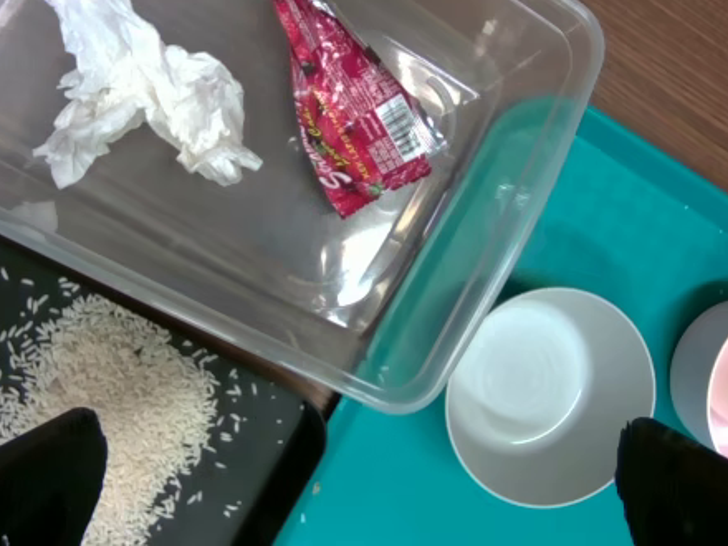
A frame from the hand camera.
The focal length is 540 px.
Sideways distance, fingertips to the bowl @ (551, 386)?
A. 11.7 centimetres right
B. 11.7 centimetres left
A.

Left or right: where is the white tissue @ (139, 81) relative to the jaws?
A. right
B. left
B.

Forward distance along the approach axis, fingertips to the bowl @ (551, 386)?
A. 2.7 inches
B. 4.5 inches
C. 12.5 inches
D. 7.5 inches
D.

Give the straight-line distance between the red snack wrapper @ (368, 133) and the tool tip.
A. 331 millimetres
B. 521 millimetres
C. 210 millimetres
C.

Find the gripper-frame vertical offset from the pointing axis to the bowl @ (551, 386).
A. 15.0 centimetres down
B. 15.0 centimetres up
A.

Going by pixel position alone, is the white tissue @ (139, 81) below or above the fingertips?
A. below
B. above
B.

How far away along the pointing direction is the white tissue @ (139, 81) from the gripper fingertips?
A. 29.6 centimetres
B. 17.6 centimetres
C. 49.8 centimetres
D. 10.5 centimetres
B.

